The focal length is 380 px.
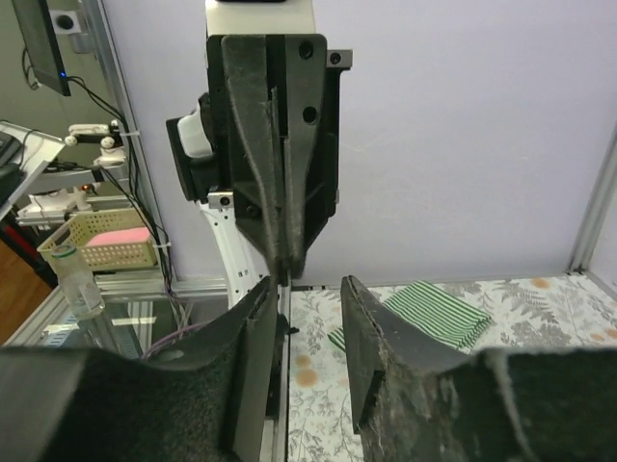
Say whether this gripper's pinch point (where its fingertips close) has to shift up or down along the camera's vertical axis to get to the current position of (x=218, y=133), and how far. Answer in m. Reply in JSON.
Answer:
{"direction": "up", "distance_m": 0.076}

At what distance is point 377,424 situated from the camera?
6.9 cm

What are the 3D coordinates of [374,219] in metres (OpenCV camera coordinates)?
(0.146, -0.036, 0.883)

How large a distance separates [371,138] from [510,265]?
0.498 metres

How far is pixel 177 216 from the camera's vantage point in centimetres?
86.0

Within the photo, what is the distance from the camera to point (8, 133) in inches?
26.53

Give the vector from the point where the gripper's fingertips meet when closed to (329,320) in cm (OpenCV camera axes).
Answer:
(3.7, 16.1, 64.3)

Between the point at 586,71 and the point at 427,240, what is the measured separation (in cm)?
45.8

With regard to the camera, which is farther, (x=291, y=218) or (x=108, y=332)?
(x=108, y=332)

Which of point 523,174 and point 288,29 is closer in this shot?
point 288,29

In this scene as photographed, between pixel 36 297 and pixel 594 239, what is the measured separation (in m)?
2.697

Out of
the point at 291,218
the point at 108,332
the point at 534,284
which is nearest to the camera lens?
the point at 291,218

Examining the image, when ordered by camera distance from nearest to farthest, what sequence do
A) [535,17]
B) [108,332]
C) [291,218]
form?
[291,218]
[535,17]
[108,332]

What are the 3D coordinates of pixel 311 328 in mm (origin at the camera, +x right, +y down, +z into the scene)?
(0, 192, 778)

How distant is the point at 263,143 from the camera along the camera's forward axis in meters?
0.177

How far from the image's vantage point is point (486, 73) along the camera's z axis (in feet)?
2.393

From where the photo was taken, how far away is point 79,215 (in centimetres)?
114.3

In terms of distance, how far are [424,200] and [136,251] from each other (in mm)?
729

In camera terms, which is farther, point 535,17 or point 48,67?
point 535,17

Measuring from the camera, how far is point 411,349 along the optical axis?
7.6 cm

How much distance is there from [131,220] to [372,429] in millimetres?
1247

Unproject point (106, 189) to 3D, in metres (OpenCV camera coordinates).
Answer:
(-0.733, -0.165, 1.337)

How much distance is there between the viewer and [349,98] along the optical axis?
0.750 metres

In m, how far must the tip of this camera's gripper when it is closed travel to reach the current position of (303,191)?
0.044

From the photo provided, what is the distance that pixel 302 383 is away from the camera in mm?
658

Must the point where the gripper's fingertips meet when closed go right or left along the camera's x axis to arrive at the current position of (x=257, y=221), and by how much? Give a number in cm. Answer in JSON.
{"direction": "left", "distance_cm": 3.0}

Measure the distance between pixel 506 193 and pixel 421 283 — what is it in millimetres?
281
